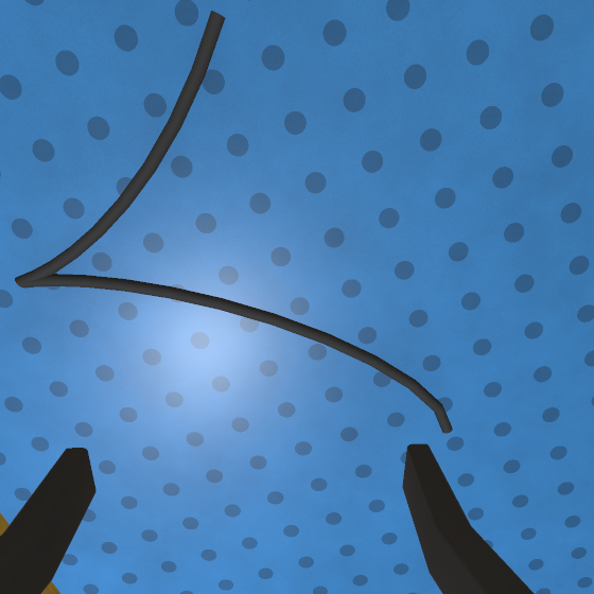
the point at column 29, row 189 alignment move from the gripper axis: Left 10.4 centimetres, up 5.8 centimetres
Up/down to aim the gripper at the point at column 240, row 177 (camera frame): Up
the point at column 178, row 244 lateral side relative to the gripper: Left
